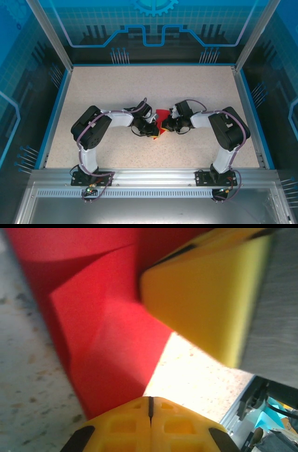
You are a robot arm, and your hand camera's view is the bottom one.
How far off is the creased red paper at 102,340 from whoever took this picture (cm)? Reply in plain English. Measured from the camera, the creased red paper at 102,340 is 6 cm away.
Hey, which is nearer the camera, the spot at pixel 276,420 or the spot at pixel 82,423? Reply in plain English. Out of the spot at pixel 276,420 and the spot at pixel 82,423, closest to the camera is the spot at pixel 82,423.
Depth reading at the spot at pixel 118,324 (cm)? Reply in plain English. The depth of the spot at pixel 118,324 is 7 cm.
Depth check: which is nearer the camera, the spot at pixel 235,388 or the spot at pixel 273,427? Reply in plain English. The nearer to the camera, of the spot at pixel 235,388 and the spot at pixel 273,427, is the spot at pixel 235,388.
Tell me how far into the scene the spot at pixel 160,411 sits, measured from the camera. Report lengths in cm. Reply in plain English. Along the camera's viewing axis, the spot at pixel 160,411 is 7 cm out.
